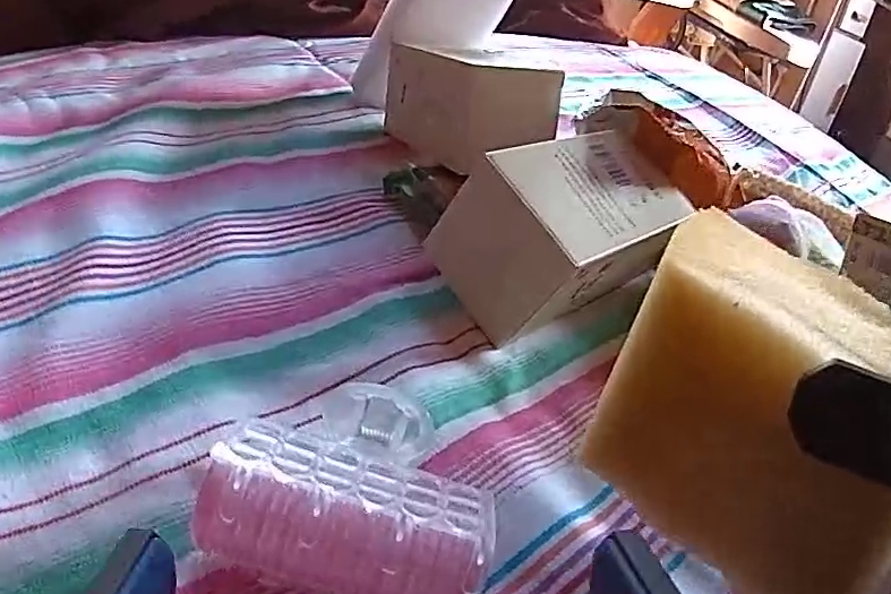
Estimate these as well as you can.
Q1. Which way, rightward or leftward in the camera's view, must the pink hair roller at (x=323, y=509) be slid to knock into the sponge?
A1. rightward

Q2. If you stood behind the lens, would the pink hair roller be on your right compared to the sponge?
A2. no

